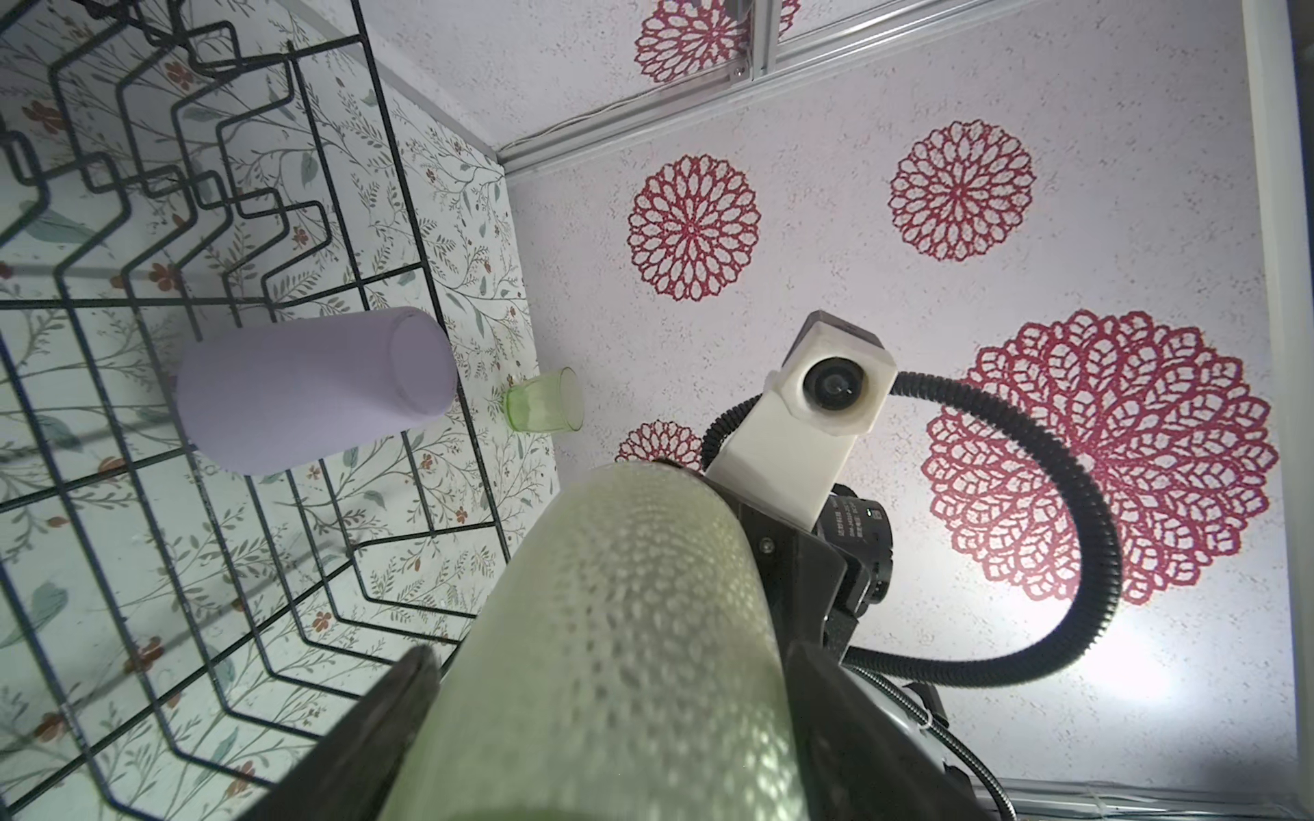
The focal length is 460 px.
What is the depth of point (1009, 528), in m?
0.66
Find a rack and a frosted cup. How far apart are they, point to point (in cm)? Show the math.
Rack: pixel (175, 232), depth ≈ 28.7 cm
Frosted cup: pixel (545, 403), depth ≈ 60.7 cm
Offset across the image ≈ 20.5 cm
Depth offset = 60.7 - 28.7 = 32.0 cm
Straight-line distance = √(offset across the image² + depth offset²) = √(20.5² + 32.0²) = 38.0 cm
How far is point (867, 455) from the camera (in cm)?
69.8
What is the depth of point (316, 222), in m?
0.39
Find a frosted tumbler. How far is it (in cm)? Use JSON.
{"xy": [289, 391], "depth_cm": 24.1}
